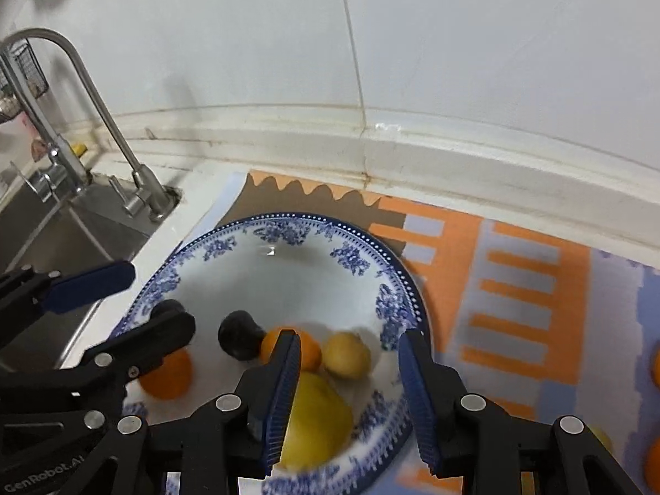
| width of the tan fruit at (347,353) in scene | 26 millimeters. |
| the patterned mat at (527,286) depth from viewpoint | 200 millimeters. |
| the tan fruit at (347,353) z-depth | 169 millimeters. |
